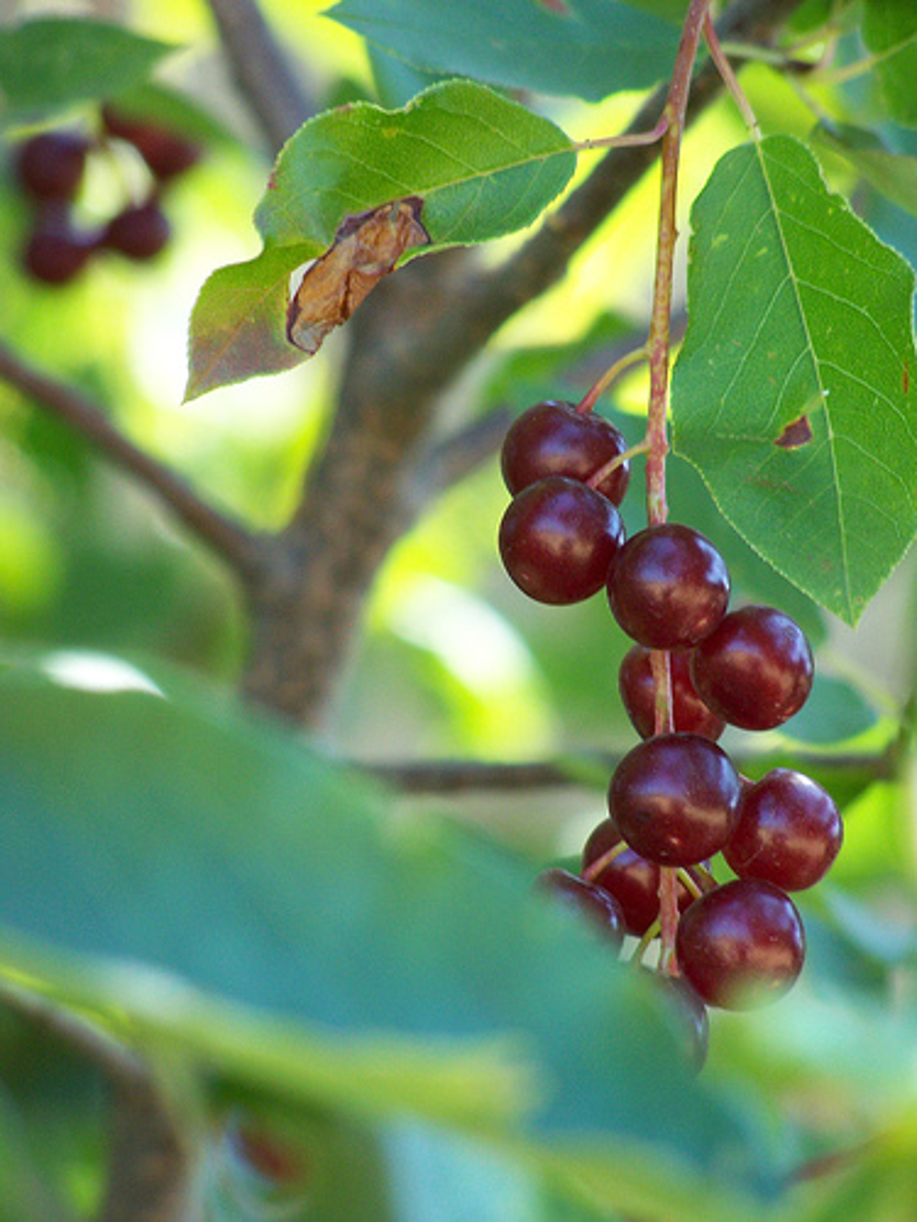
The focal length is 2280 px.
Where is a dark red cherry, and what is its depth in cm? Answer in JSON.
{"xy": [676, 797], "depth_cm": 15.2}
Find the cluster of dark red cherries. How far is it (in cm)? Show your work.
Pixel: (676, 729)
Edge pixels: (563, 402), (764, 998)
Apparent size = √((764 − 563)² + (998 − 402)²) = 629 px
Actual size ≈ 4.4 cm
Depth = focal length × actual size ÷ apparent size = 2280 × 4.4 ÷ 629 = 15.9 cm
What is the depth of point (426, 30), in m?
0.183
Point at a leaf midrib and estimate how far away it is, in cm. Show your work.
Pixel: (817, 370)
Edge pixels: (759, 140), (852, 614)
Apparent size = √((852 − 759)² + (614 − 140)²) = 483 px
Actual size ≈ 3.6 cm
Depth = focal length × actual size ÷ apparent size = 2280 × 3.6 ÷ 483 = 17.0 cm
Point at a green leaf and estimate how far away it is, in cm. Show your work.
Pixel: (363, 174)
Edge pixels: (191, 326), (529, 111)
Apparent size = √((529 − 191)² + (326 − 111)²) = 401 px
Actual size ≈ 2.9 cm
Depth = focal length × actual size ÷ apparent size = 2280 × 2.9 ÷ 401 = 16.5 cm
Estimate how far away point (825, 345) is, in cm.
16.8
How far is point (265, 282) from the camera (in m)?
0.167
